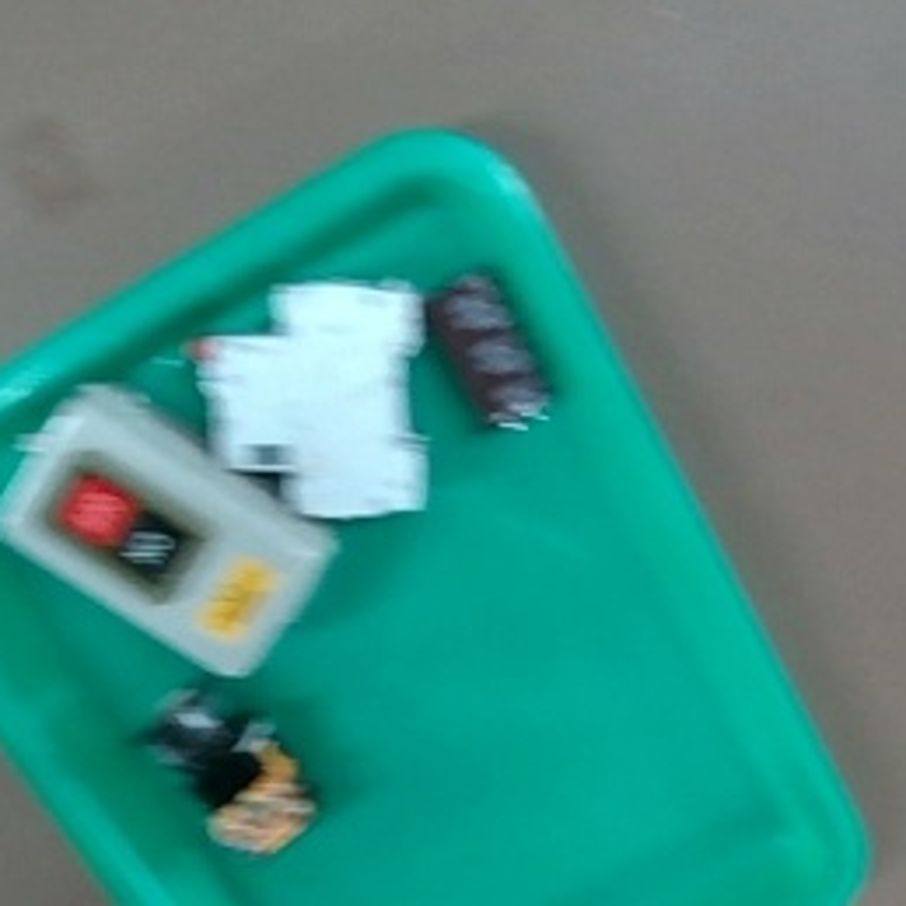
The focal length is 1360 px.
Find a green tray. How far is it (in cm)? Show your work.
Location: (533, 697)
Opposite edges: (62, 820), (689, 486)
Span in the image = sqrt((689 - 62)^2 + (820 - 486)^2) = 710 px
Actual span: about 26.0 cm
Depth = focal length * actual span / span in the image = 1360 * 26.0 / 710 = 49.8 cm
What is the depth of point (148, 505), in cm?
44.3
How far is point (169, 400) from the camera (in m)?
0.47
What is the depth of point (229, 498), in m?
0.45
